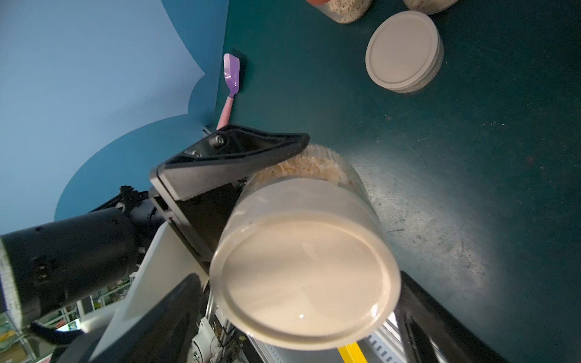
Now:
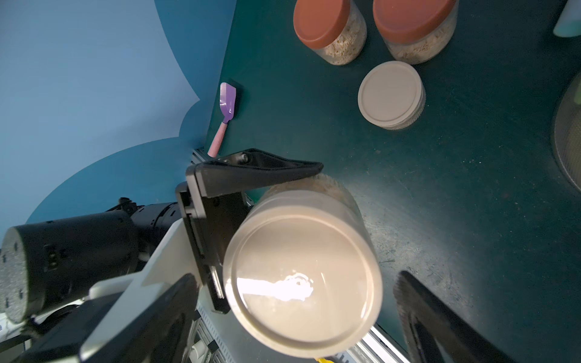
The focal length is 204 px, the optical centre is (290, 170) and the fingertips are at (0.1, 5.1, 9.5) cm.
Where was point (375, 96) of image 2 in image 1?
[385, 55]
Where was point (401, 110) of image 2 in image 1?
[414, 69]
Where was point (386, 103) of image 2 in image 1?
[398, 62]
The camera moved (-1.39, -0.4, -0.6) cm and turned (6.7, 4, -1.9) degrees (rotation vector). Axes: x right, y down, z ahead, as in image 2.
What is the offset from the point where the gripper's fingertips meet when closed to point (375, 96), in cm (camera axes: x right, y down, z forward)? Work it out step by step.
Match in image 1: (385, 55)
Lens distortion: small
With the camera's turn undone = (385, 55) rotated by (-6.7, -4, 1.9) degrees = (367, 90)
Parallax in x = 367 - 375 = -8 px, too small to triangulate
Estimated depth ≈ 28.3 cm
Right of the camera ≈ 11.8 cm
Down from the camera ≈ -9.5 cm
From the fingertips = (right, down, depth) - fingertips = (11.8, -9.5, 28.3) - (0.1, 5.1, 9.5) = (11.7, -14.6, 18.8) cm
Is that point where the fingertips would close? no
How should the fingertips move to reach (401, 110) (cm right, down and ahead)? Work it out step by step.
Match in image 1: (414, 69)
Lens distortion: small
With the camera's turn undone = (414, 69) rotated by (-6.7, -4, 1.9) degrees = (393, 104)
Parallax in x = 393 - 401 = -8 px, too small to triangulate
Estimated depth ≈ 26.7 cm
Right of the camera ≈ 14.5 cm
Down from the camera ≈ -7.2 cm
From the fingertips = (right, down, depth) - fingertips = (14.5, -7.2, 26.7) - (0.1, 5.1, 9.5) = (14.4, -12.3, 17.2) cm
Is that point where the fingertips would close? no
